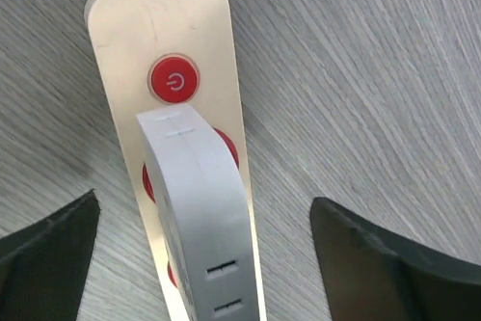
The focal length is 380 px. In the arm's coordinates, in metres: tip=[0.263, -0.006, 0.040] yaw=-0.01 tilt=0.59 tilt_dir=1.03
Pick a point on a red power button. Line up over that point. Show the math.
Red power button: at (173, 80)
Going straight down, the gripper lands at: (188, 174)
Error right in the picture ≈ -0.012 m
Error up in the picture ≈ 0.049 m
Picture right, in the arm's axes = (cos(yaw), sin(yaw)) = (cos(-0.01), sin(-0.01)) = (1.000, -0.010)
Picture up, in the arm's axes = (-sin(yaw), cos(yaw)) = (0.010, 1.000)
Move = error right × picture right + error up × picture up = -0.012 × (1.000, -0.010) + 0.049 × (0.010, 1.000) = (-0.012, 0.049) m
New position = tip + move = (0.263, -0.006) + (-0.012, 0.049) = (0.251, 0.043) m
Distance to move = √((-0.012)² + 0.049²) = 0.050 m
Already lined up (within 0.02 m)? 0.050 ≥ 0.02, so no
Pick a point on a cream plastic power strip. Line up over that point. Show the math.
Cream plastic power strip: at (161, 34)
Going straight down, the gripper lands at: (188, 174)
Error right in the picture ≈ -0.016 m
Error up in the picture ≈ 0.064 m
Picture right, in the arm's axes = (cos(yaw), sin(yaw)) = (cos(-0.01), sin(-0.01)) = (1.000, -0.010)
Picture up, in the arm's axes = (-sin(yaw), cos(yaw)) = (0.010, 1.000)
Move = error right × picture right + error up × picture up = -0.016 × (1.000, -0.010) + 0.064 × (0.010, 1.000) = (-0.015, 0.064) m
New position = tip + move = (0.263, -0.006) + (-0.015, 0.064) = (0.248, 0.058) m
Distance to move = √((-0.015)² + 0.064²) = 0.066 m
Already lined up (within 0.02 m)? 0.066 ≥ 0.02, so no
